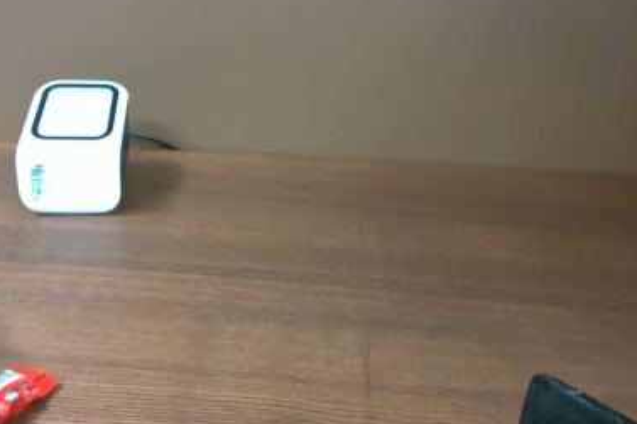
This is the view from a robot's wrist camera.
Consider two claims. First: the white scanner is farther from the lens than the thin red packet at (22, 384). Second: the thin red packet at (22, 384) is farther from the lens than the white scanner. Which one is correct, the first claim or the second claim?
The first claim

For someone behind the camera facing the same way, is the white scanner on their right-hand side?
No

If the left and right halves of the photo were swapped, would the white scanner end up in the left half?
No

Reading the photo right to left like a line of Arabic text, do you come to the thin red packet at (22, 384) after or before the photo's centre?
After

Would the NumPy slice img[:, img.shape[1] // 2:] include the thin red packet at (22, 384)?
No

